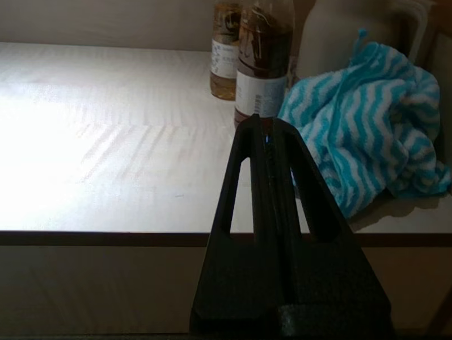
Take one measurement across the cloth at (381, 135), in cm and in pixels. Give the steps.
Physical size ≈ 17.0 cm
Edge pixels: (338, 70), (422, 196)
Size in the image = √((422 - 338)² + (196 - 70)²) = 151 px
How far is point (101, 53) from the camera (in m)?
0.733
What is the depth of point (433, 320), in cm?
44.0
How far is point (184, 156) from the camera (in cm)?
45.7
